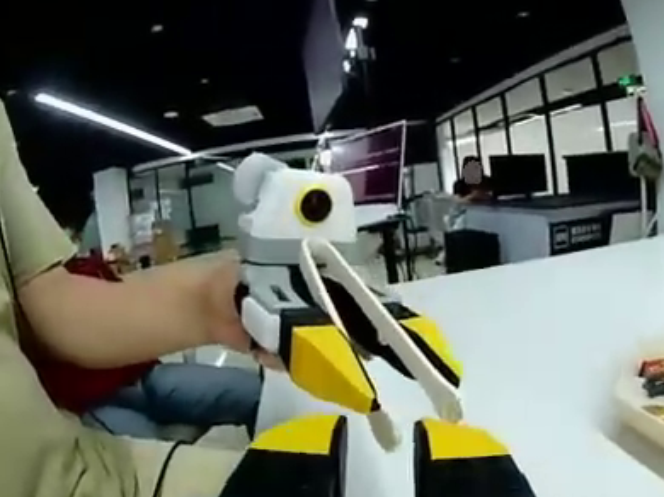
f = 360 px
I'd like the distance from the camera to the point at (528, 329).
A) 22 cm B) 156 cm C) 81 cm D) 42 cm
D
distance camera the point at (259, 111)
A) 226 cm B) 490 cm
B
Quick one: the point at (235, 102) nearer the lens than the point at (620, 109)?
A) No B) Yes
A
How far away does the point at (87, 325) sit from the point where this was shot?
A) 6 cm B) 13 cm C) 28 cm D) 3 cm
C
